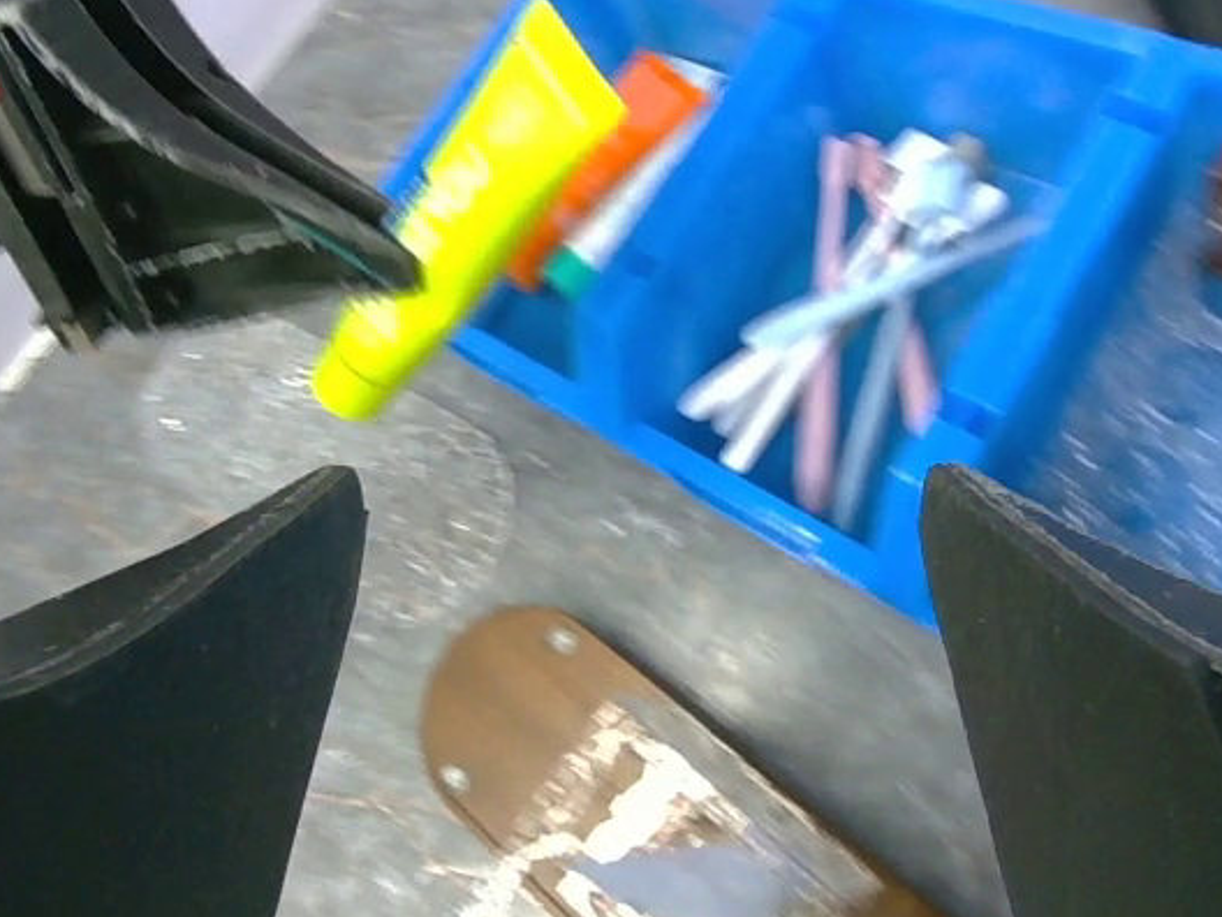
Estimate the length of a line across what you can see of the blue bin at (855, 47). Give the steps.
Actual size: about 24.5 cm
Edges: (913, 614), (1060, 13)
Size in the image = sqrt((1060 - 913)^2 + (614 - 13)^2) = 619 px
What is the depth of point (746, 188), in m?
0.455
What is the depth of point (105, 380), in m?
0.675
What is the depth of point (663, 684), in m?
0.465
